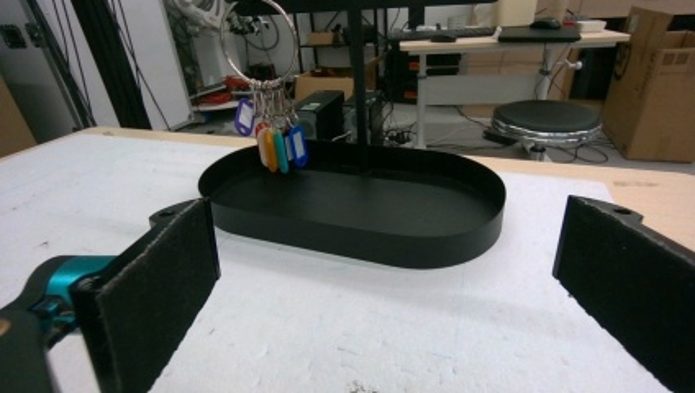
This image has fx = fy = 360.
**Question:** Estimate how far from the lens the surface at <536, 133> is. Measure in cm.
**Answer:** 104.0 cm from the camera.

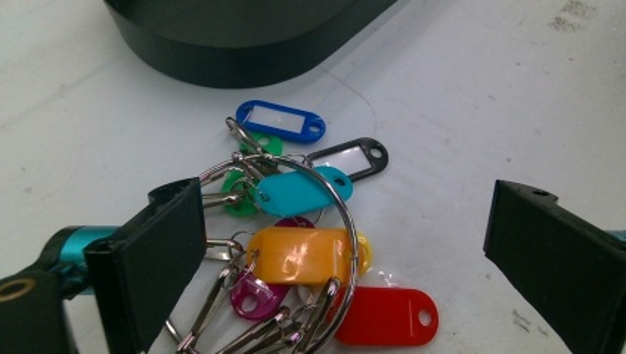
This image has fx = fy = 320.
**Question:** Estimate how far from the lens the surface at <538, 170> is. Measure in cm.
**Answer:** 17.6 cm from the camera.

